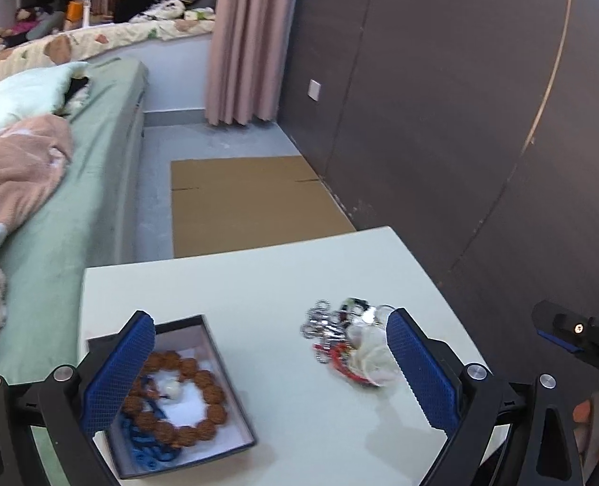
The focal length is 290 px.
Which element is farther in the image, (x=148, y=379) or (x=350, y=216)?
(x=350, y=216)

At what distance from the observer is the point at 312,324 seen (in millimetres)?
309

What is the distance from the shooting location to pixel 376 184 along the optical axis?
3.326ft

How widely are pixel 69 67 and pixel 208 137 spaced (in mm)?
961

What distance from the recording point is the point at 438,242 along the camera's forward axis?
784mm

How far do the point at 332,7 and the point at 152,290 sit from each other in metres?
1.366

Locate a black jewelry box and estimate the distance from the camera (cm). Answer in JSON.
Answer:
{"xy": [231, 439], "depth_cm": 20.3}

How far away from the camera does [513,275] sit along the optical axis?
560 mm

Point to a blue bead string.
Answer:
(141,446)

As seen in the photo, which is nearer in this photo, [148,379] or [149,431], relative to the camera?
[149,431]

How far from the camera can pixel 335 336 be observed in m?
0.301

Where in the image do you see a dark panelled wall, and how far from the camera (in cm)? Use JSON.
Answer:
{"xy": [459, 94], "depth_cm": 61.8}

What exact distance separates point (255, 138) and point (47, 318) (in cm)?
153.6

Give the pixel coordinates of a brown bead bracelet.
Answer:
(198, 396)

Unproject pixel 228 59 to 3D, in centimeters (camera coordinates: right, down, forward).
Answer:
(-34.9, -96.8, 127.9)

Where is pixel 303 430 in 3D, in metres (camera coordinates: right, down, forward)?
(0.008, 0.171, 0.226)

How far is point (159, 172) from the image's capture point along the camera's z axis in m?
1.187

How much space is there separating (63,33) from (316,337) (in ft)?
6.083

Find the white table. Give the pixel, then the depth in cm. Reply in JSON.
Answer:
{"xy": [269, 278], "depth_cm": 34.2}

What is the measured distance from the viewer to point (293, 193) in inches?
49.63

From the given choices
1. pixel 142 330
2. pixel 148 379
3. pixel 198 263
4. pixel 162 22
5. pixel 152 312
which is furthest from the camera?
pixel 162 22

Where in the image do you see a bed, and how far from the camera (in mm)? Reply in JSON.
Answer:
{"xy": [80, 193], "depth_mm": 384}

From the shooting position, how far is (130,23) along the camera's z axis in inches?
41.38
